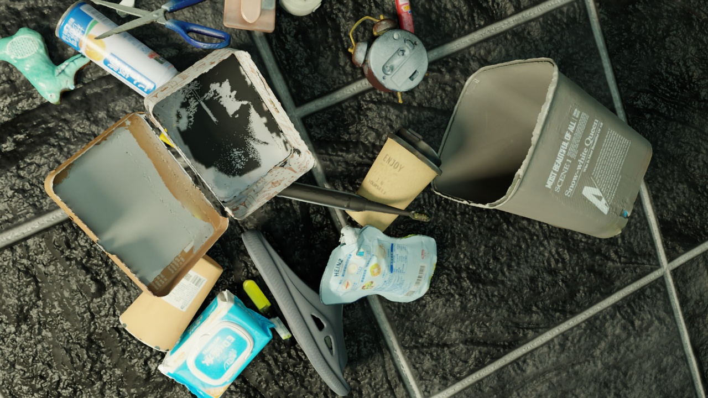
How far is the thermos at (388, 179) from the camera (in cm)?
70.7
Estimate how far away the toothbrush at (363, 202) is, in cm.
67.0
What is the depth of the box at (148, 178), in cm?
59.4
